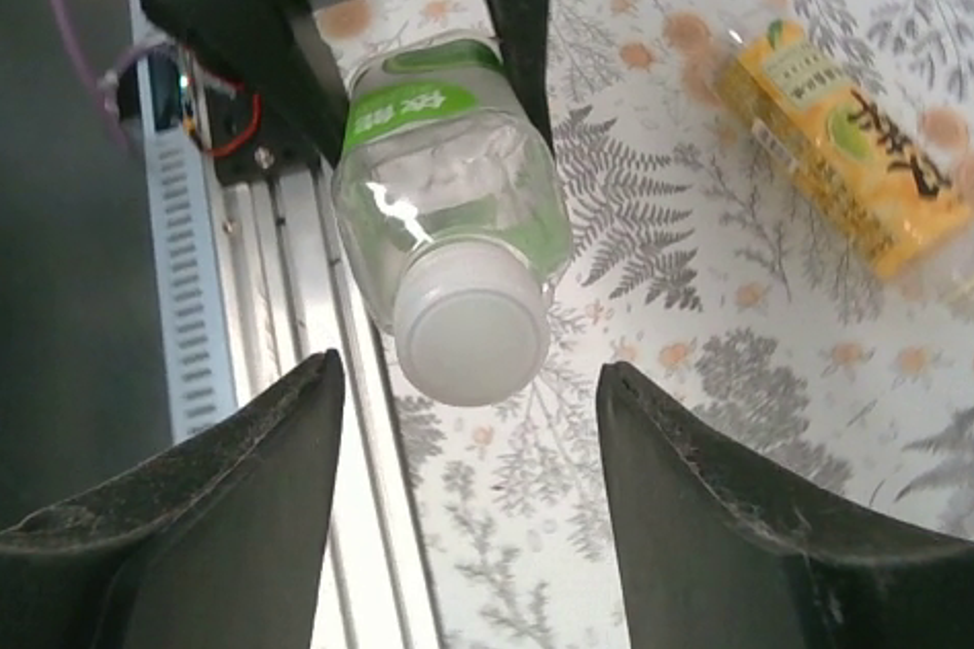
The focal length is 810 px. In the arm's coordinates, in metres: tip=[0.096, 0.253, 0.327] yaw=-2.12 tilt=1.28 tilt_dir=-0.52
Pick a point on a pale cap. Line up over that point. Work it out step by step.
Pale cap: pixel (471, 344)
Going straight down, the gripper lands at: (480, 402)
Error right in the image ≈ 0.000 m
Error up in the image ≈ 0.010 m
Image right, in the arm's axes = (cos(yaw), sin(yaw)) = (cos(-2.12), sin(-2.12)) = (-0.522, -0.853)
Image up, in the arm's axes = (-sin(yaw), cos(yaw)) = (0.853, -0.522)
Move = error right * image right + error up * image up = 0.000 * (-0.522, -0.853) + 0.010 * (0.853, -0.522) = (0.009, -0.005) m
Goal = tip + move = (0.096, 0.253) + (0.009, -0.005) = (0.105, 0.248) m
Length of the move = sqrt(0.009^2 + (-0.005)^2) = 0.010 m
Lined up before the move (within 0.02 m)? 0.010 < 0.02, so yes
